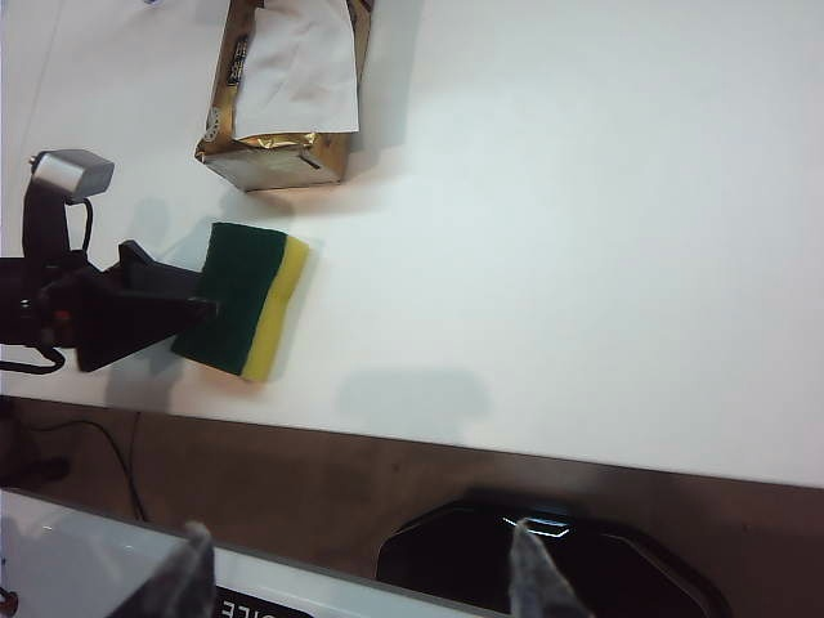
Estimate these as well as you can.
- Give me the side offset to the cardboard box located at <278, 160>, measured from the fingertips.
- Something like 9.5 cm to the left.
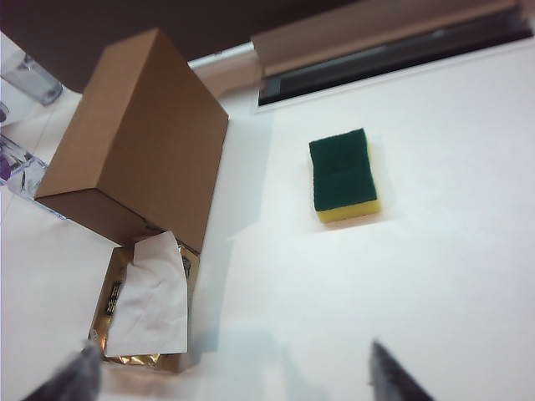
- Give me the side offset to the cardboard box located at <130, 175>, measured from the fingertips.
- Something like 14.4 cm to the left.
